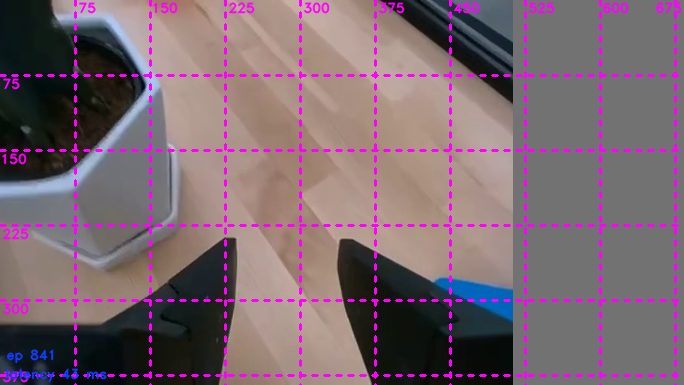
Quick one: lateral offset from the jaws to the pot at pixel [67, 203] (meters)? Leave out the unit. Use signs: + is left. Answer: 0.107
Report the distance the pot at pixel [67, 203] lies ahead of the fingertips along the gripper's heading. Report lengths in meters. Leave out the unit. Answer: 0.064
